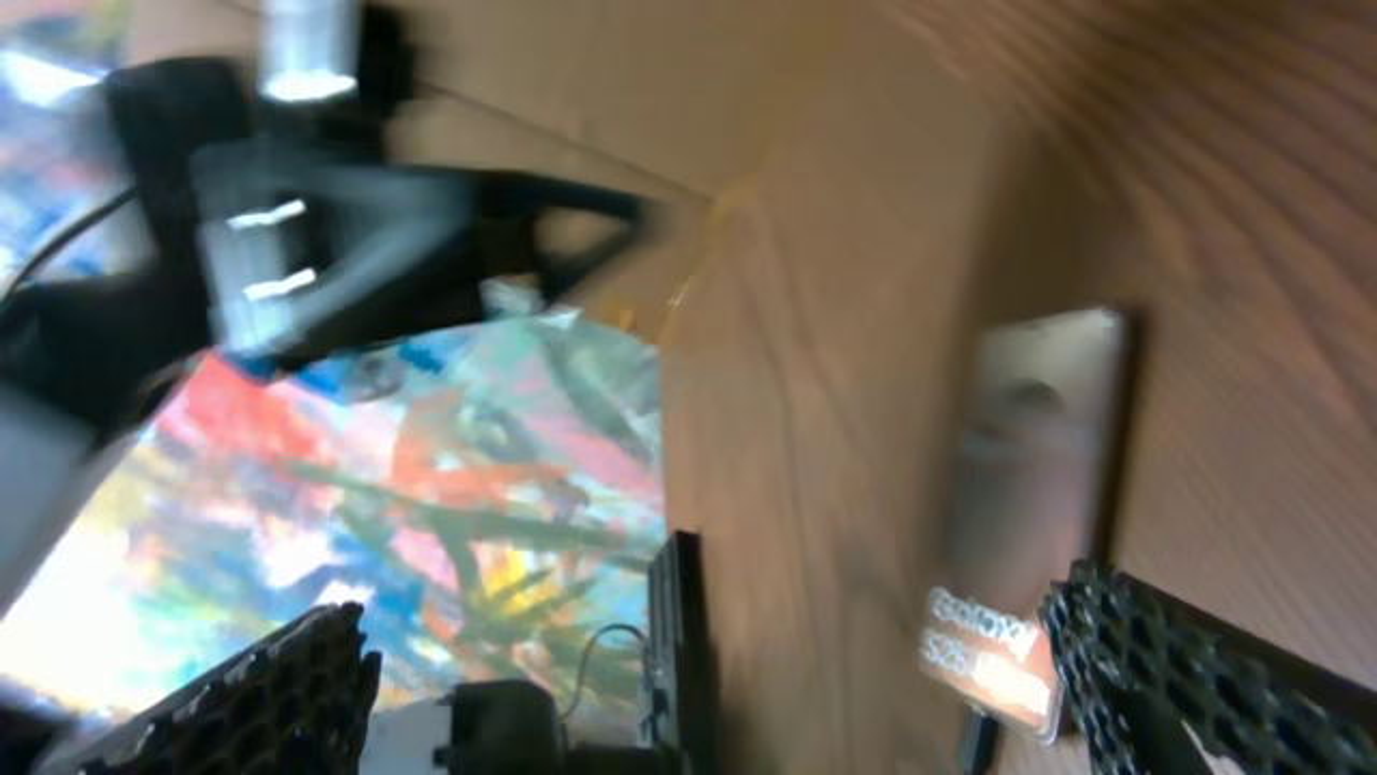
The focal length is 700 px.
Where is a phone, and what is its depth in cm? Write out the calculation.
Location: (1044, 410)
Endpoints: (985, 709), (1067, 315)
Span in pixels = sqrt((1067 - 985)^2 + (709 - 315)^2) = 402 px
Actual span: about 16.1 cm
Depth = focal length * actual span / span in pixels = 700 * 16.1 / 402 = 28.0 cm
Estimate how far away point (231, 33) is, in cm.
68.2
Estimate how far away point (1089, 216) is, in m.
0.304
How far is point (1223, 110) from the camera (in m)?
0.260
